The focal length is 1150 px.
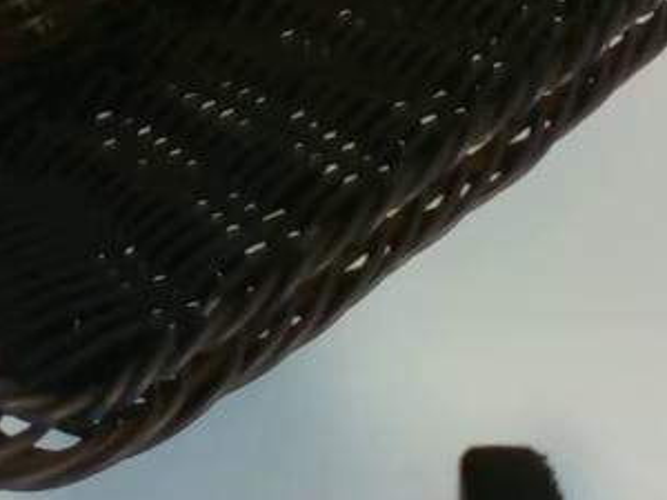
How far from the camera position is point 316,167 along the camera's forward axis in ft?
0.770

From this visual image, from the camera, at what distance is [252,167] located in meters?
0.240

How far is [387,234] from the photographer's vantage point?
0.747 ft

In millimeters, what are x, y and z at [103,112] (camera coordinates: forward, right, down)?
(264, -53, -32)

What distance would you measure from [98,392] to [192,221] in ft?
0.149

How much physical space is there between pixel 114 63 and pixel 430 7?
0.253ft

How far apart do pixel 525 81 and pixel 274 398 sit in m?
0.134

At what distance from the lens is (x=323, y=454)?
35.0cm

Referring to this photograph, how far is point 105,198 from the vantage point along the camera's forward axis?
0.241 metres

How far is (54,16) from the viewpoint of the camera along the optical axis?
26.5 cm

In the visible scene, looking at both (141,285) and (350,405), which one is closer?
(141,285)

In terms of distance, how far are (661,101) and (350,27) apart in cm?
17.6

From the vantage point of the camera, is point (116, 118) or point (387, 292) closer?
point (116, 118)

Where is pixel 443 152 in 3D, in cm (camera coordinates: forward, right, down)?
(23.1, 2.2, -2.0)

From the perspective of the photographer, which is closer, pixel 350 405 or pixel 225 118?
pixel 225 118

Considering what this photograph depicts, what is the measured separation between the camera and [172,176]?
24.3cm

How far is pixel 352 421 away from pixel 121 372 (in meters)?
0.164

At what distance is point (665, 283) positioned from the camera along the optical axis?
41.9 cm

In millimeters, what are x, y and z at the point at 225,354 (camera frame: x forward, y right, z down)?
(212, -20, 19)

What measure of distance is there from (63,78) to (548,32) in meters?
0.112

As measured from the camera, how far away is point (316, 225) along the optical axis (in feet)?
0.724
